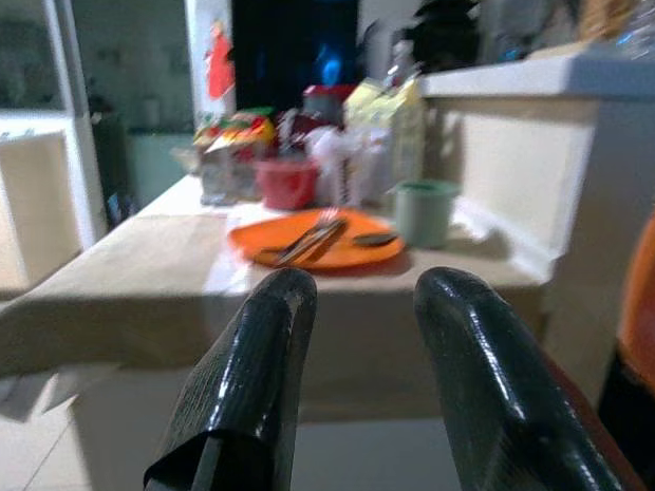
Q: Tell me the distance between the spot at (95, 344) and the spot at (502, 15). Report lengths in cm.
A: roughly 96.4 cm
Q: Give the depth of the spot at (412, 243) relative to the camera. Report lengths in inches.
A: roughly 22.8 in
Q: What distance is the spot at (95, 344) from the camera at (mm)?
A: roughly 462 mm
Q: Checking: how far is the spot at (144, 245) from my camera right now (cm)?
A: roughly 59.2 cm
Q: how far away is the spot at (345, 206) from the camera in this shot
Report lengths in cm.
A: roughly 75.9 cm
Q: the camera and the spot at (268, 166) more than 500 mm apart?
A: yes
